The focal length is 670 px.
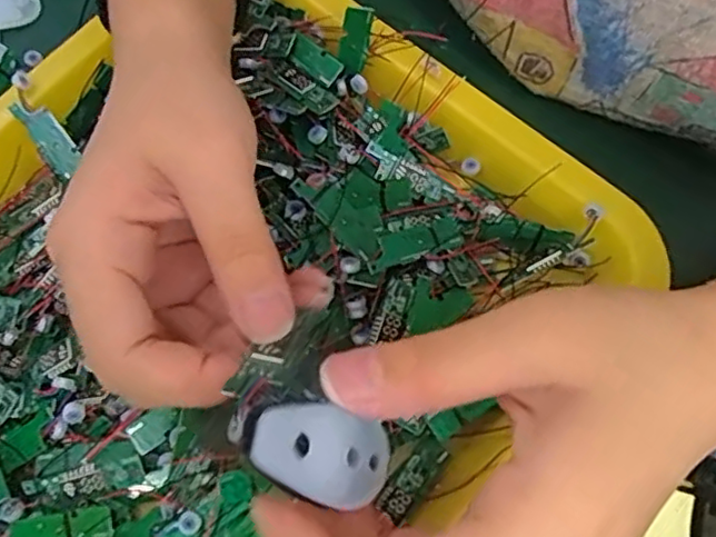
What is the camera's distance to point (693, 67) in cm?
23.8

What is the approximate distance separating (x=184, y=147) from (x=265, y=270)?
0.040 m

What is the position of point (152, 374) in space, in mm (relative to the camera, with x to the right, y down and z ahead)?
(-50, 26, 164)

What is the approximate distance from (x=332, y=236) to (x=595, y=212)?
10.4 centimetres

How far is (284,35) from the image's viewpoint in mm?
295

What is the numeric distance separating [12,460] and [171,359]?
128mm

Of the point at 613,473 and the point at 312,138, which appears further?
the point at 312,138

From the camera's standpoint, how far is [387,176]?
0.271m

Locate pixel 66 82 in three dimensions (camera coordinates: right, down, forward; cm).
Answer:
(-12.8, -8.2, 28.5)

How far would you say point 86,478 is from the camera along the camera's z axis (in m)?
0.249

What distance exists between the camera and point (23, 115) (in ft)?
0.910

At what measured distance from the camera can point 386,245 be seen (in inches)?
10.34

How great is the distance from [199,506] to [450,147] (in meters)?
0.179

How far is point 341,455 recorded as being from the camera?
0.507 ft

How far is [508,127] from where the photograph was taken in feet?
0.904

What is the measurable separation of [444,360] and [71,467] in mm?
165

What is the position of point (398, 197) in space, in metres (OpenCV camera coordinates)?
(0.016, -0.029, 0.273)

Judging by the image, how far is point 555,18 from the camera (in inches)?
10.05

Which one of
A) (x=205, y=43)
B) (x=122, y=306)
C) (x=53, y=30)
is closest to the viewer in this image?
(x=122, y=306)

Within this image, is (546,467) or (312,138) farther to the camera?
(312,138)

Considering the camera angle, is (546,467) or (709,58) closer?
(546,467)

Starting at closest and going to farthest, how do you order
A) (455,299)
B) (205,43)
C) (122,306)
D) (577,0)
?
(122,306) < (205,43) < (577,0) < (455,299)

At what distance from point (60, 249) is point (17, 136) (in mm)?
141
